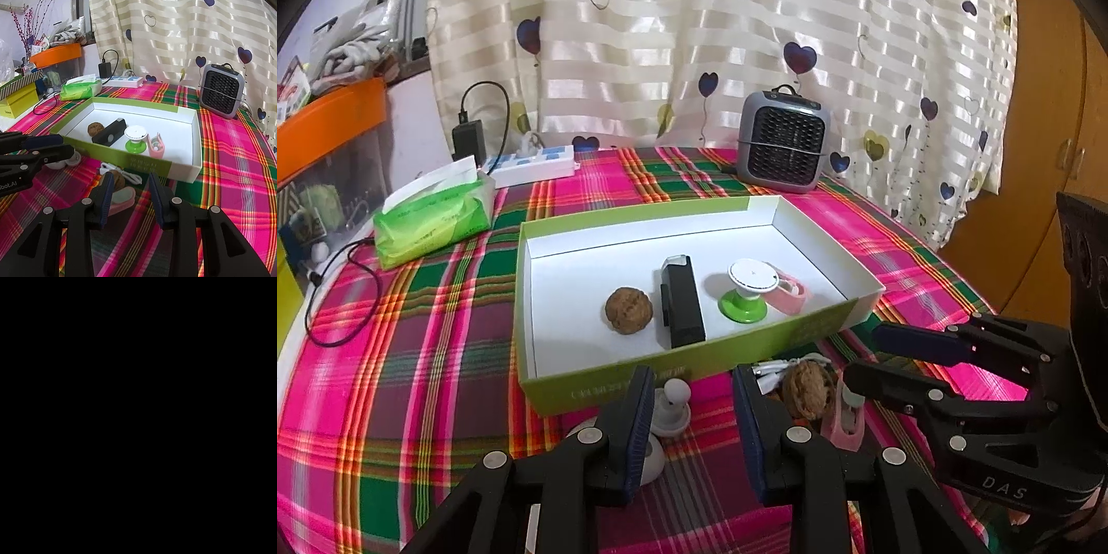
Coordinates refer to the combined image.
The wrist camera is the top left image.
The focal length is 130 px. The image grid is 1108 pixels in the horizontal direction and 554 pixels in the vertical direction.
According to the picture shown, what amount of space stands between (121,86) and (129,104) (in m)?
0.219

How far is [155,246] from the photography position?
0.100 m

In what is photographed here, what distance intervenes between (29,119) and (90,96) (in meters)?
0.215

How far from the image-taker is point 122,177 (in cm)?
14.6

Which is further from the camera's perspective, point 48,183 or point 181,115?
point 181,115

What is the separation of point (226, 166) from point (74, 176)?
239 mm

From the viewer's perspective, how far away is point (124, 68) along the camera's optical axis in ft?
1.679

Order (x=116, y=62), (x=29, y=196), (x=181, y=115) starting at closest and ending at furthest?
(x=29, y=196) < (x=181, y=115) < (x=116, y=62)

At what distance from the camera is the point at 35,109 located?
1.182 feet

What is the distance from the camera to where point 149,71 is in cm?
49.5

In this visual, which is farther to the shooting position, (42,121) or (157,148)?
(42,121)

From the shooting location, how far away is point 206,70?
0.913 ft

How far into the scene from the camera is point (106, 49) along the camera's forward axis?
1.547ft

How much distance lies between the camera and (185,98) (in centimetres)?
37.9

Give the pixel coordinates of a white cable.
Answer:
[124,172]

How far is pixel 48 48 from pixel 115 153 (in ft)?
1.830

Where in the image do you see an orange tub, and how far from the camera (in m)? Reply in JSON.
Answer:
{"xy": [56, 54], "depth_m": 0.385}

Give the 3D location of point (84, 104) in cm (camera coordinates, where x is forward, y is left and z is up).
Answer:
(27.3, 12.2, 7.8)

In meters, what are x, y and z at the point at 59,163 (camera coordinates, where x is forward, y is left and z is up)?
(0.165, 0.115, -0.036)

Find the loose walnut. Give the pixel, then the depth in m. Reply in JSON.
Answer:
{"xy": [119, 182], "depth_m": 0.138}
